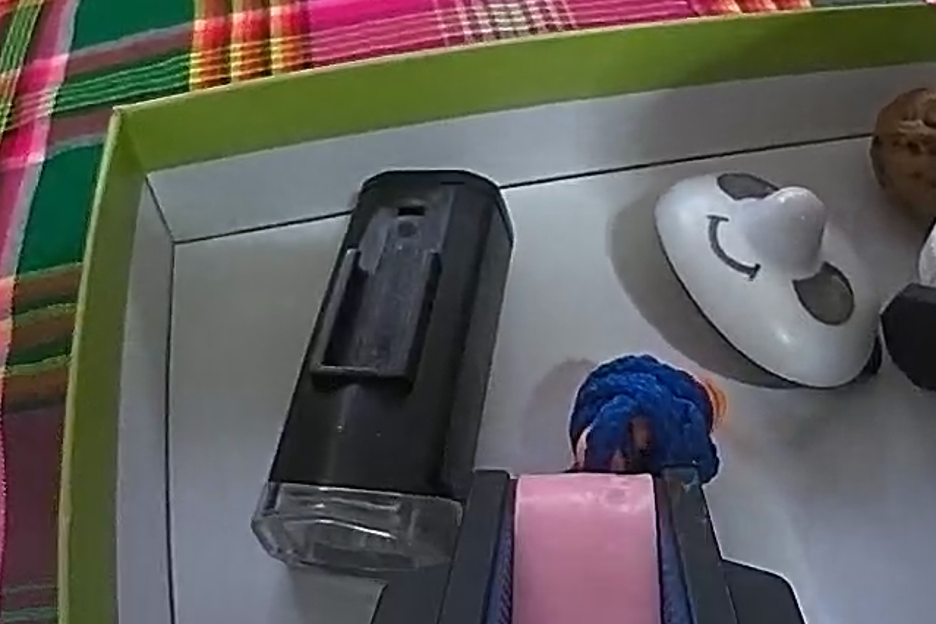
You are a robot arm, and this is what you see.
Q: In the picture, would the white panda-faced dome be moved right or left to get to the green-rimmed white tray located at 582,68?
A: left
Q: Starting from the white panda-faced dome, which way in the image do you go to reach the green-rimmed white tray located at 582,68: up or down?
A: up
